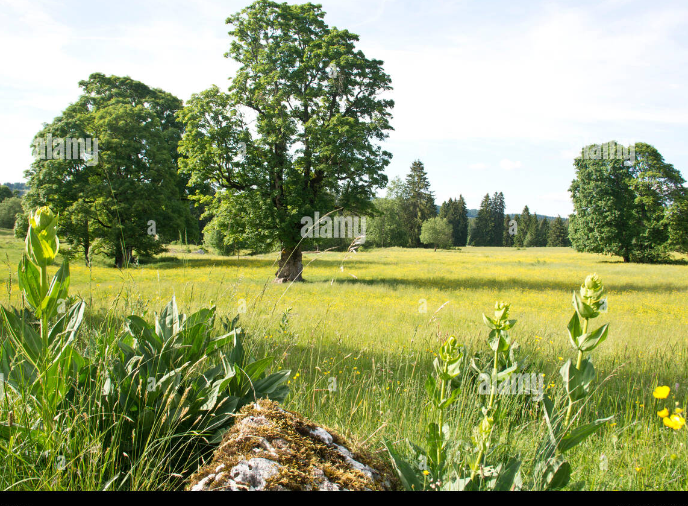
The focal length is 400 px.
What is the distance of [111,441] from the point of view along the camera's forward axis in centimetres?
200

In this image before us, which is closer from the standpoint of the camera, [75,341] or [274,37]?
[75,341]

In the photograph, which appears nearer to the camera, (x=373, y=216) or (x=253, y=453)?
(x=253, y=453)

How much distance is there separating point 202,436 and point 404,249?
2841 inches

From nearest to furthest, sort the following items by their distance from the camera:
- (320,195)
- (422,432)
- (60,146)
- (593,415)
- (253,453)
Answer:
1. (253,453)
2. (422,432)
3. (593,415)
4. (320,195)
5. (60,146)

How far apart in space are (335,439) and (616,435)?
234 cm

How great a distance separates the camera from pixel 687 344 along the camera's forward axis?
9157mm

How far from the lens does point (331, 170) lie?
62.0 feet

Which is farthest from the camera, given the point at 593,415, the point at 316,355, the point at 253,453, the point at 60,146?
the point at 60,146

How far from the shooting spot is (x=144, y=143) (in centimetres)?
2665

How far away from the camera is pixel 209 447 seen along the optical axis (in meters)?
2.14

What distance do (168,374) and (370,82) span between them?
21.5m

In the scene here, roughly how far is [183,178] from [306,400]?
33727 millimetres

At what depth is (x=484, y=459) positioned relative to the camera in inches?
65.1

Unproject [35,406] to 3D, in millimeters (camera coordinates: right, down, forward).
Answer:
(-1575, 785, 1970)

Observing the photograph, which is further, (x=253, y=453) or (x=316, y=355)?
(x=316, y=355)

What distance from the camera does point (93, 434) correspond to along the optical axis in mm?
2030

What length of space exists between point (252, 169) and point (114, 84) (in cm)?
2110

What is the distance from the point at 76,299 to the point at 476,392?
11.2 ft

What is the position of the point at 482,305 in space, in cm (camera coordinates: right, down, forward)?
(574, 218, 1659)

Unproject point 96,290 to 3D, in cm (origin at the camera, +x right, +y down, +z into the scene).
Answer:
(-642, 98, 1007)

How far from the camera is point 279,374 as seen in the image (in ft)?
8.18

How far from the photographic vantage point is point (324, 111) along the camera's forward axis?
20370mm
